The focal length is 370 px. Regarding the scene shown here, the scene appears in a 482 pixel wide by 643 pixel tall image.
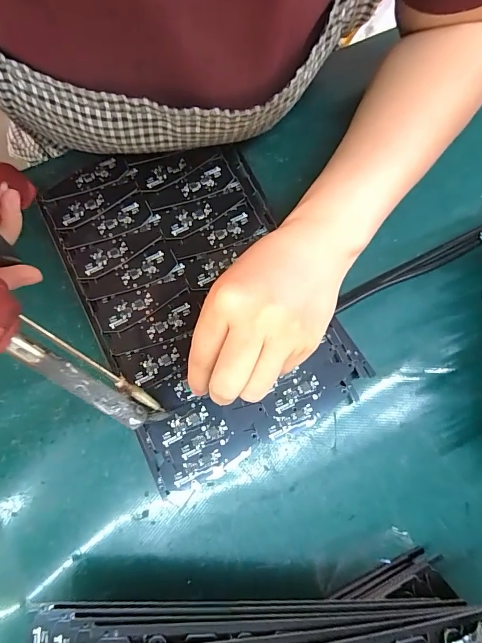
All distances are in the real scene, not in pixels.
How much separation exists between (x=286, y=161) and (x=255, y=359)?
192mm

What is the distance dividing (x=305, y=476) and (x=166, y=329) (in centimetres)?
13.6

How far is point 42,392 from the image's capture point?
0.250 m

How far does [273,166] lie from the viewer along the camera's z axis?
1.007ft

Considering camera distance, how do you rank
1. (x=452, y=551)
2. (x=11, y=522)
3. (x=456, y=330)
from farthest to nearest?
(x=456, y=330) → (x=452, y=551) → (x=11, y=522)

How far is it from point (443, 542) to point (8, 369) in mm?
313

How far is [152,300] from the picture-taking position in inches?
10.18

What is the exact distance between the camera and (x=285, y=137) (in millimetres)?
314

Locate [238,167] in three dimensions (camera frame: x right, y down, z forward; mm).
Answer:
(-5, -120, 292)

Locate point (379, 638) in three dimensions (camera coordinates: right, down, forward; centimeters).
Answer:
(6.6, 15.7, 19.2)

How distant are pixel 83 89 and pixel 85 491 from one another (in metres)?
0.243

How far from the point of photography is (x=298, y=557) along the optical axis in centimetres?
24.3

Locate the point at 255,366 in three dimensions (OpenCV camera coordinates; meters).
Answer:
(0.006, 0.023, 0.195)

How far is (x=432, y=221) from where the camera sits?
317 mm

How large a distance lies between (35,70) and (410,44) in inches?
9.41

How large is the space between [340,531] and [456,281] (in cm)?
19.8

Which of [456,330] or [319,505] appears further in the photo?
[456,330]

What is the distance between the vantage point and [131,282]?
0.261 m

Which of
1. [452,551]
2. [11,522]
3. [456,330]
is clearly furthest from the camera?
[456,330]

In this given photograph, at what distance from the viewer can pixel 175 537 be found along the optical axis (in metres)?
0.238

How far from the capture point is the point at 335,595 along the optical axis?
237mm

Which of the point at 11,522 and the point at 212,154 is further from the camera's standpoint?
the point at 212,154

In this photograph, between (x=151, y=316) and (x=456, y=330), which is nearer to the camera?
(x=151, y=316)
